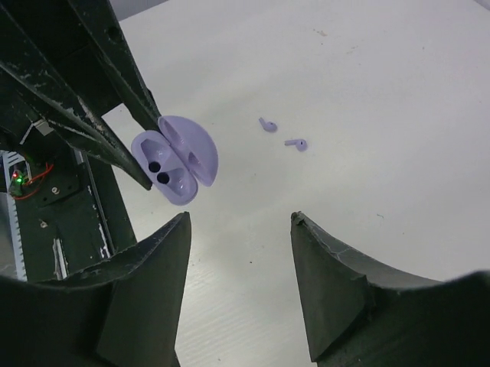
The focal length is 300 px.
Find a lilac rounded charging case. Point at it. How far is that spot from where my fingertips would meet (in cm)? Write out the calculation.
Where the fingertips would meet: at (241, 218), depth ≈ 14.9 cm
Lilac rounded charging case: at (178, 156), depth ≈ 17.4 cm
Ahead = object depth − fingertip depth = 17.4 − 14.9 = 2.5 cm
Right of the fingertips ≈ -3.7 cm
Down from the fingertips ≈ -3.3 cm
Straight-line distance = √(ahead² + right² + down²) = √(2.5² + (-3.7)² + (-3.3)²) = 5.6 cm
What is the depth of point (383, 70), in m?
0.49
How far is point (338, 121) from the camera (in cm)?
45.8
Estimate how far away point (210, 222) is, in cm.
41.3
